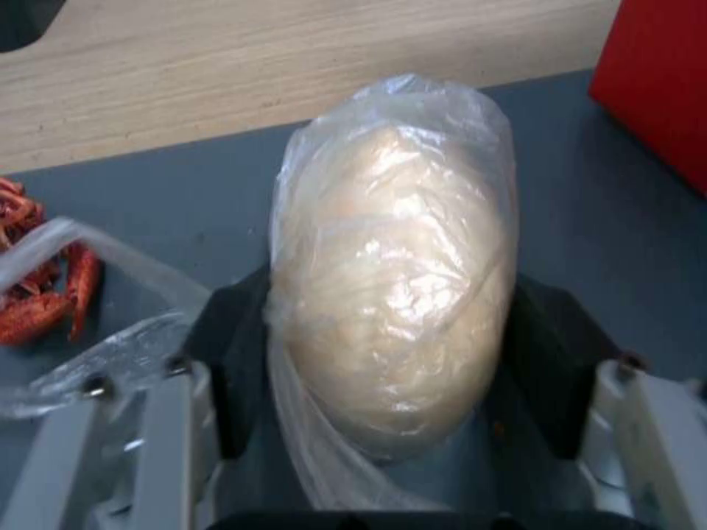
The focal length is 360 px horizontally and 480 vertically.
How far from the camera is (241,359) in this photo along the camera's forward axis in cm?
8.8

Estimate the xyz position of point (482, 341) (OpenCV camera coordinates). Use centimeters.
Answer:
(3.4, 1.5, 9.4)

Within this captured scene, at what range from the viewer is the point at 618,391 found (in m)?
0.073

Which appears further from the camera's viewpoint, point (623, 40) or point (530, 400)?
point (623, 40)

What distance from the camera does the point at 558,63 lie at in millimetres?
209

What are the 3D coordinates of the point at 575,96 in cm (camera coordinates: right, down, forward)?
(11.7, -6.8, 18.8)

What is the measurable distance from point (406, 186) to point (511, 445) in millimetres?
63

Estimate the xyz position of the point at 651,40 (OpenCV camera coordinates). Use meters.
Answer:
(0.119, -0.068, 0.142)

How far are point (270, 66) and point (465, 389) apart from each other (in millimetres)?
207

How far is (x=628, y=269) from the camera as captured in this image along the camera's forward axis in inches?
4.97

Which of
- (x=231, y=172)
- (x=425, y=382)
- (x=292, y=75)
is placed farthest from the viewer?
(x=292, y=75)

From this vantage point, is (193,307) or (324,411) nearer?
(324,411)

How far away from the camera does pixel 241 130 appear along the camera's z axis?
19.6cm

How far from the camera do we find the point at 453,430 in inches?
3.78

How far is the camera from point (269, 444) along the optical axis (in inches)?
4.07

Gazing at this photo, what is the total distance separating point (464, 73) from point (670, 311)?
140mm

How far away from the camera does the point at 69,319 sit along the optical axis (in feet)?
0.435

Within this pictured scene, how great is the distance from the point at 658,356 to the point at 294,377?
110 millimetres

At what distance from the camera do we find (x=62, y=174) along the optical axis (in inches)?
7.24

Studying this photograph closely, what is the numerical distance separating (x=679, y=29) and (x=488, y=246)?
0.363 ft

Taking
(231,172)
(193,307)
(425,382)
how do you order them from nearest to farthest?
(425,382) → (193,307) → (231,172)

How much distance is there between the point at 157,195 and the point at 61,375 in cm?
7.2
